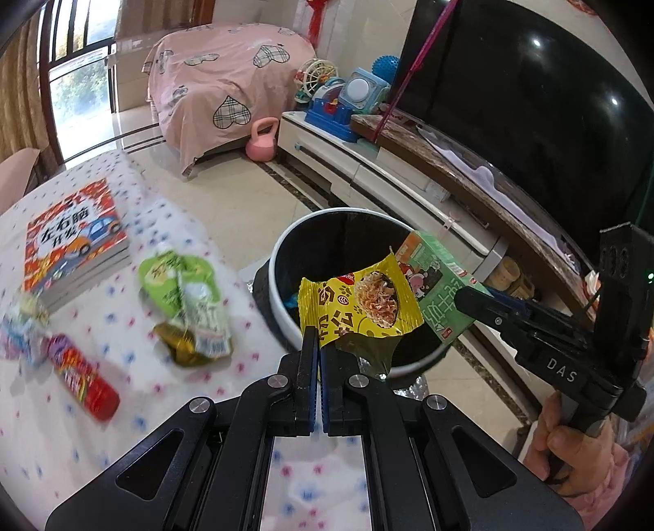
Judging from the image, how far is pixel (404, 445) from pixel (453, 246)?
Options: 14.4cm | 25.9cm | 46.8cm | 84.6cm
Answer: 84.6cm
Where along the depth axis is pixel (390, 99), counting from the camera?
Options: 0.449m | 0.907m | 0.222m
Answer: 0.907m
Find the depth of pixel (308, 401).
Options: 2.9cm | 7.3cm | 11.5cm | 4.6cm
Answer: 7.3cm
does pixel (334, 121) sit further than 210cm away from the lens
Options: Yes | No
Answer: No
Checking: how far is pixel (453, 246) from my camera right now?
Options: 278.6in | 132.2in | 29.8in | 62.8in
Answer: 29.8in
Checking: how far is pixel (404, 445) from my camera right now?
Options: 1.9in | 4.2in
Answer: 1.9in
